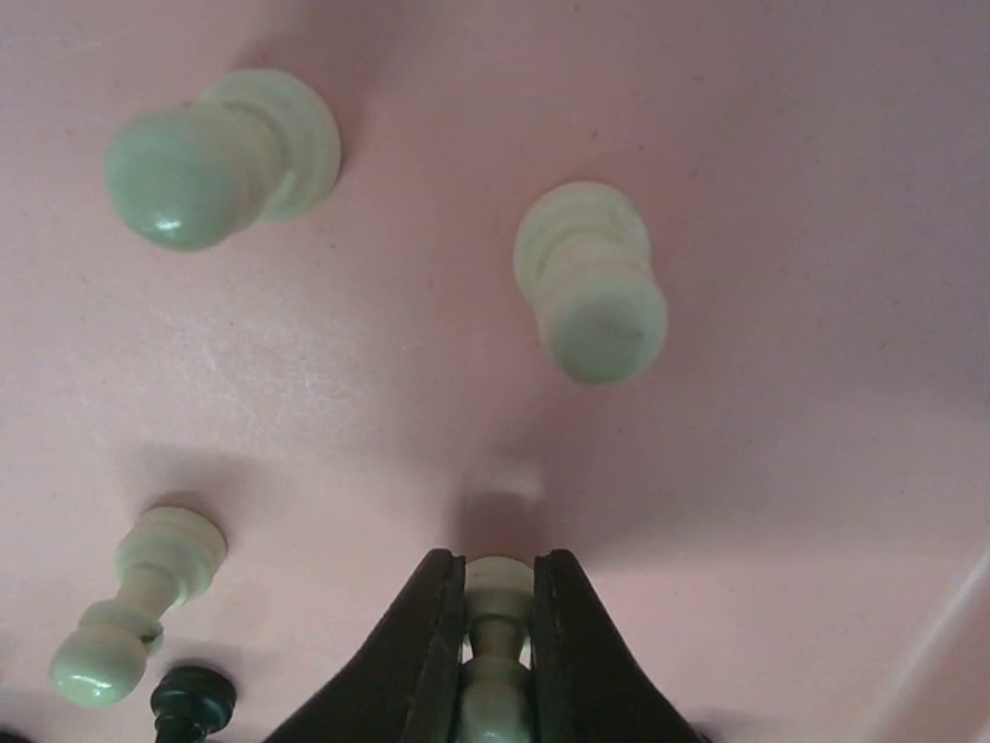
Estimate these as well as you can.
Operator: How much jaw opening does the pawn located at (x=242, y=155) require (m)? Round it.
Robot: About 0.01 m, judging by the image.
